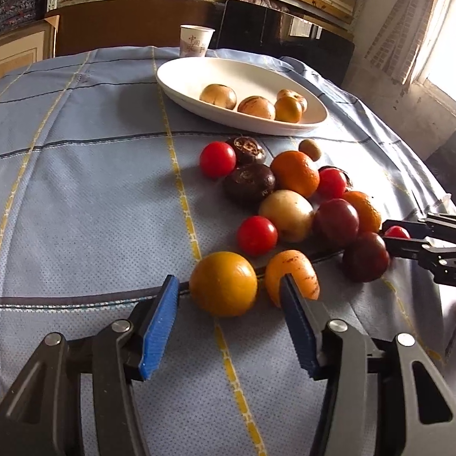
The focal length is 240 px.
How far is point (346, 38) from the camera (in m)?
1.172
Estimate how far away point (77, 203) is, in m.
0.160
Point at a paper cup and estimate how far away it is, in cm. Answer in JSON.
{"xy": [194, 36], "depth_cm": 37.2}
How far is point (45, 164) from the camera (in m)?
0.174
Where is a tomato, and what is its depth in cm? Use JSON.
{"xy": [257, 234], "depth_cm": 15.6}
